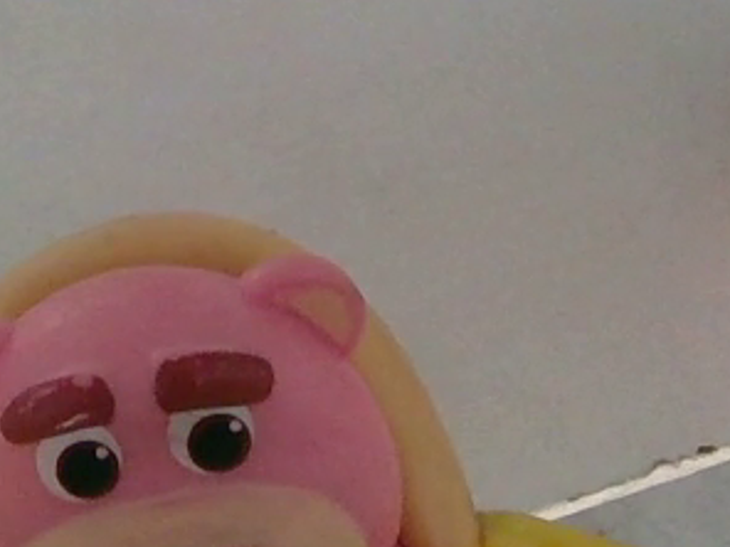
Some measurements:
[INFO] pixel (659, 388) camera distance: 15.5 centimetres.
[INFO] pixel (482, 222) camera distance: 16.6 centimetres.
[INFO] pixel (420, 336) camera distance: 15.4 centimetres.
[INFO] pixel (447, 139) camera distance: 17.3 centimetres.
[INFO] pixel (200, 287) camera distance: 7.1 centimetres.
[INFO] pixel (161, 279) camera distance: 7.0 centimetres.
